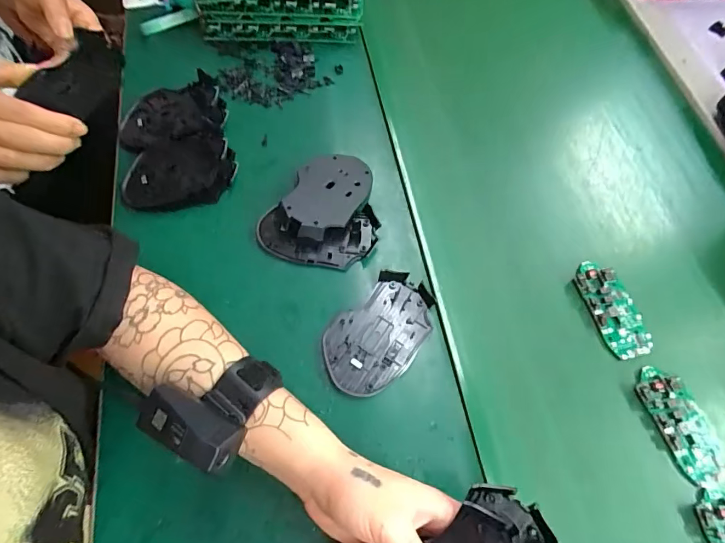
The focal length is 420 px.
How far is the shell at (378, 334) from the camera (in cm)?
38.2
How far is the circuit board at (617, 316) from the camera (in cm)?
41.3
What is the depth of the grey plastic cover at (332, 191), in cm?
43.5
